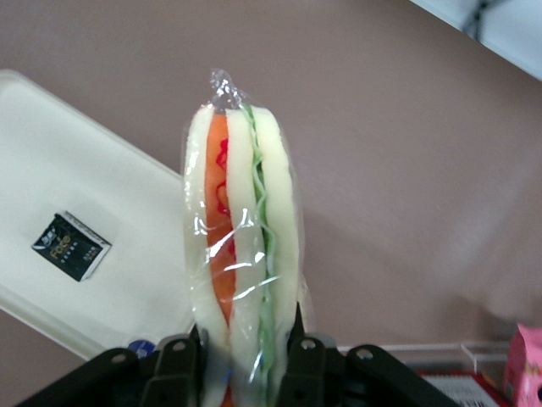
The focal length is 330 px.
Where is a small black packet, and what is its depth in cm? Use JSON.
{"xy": [71, 245], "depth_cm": 39.2}
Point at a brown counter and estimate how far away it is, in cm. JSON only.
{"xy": [407, 170], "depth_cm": 41.3}
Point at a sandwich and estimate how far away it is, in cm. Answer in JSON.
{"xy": [241, 263], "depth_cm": 12.8}
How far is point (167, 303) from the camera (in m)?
0.42
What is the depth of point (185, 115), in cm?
41.5
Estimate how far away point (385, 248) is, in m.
0.42
